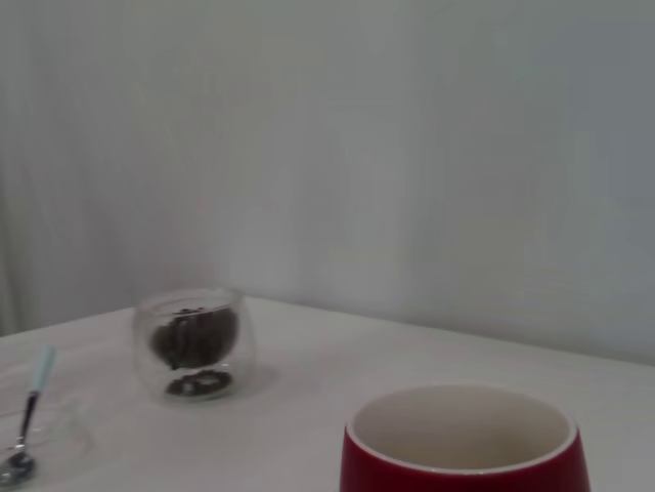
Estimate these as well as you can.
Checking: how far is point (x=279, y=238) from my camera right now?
0.750 meters
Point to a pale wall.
(x=409, y=154)
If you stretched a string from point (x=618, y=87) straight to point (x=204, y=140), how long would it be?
0.520 meters
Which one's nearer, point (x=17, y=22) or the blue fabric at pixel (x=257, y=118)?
no blue fabric in view
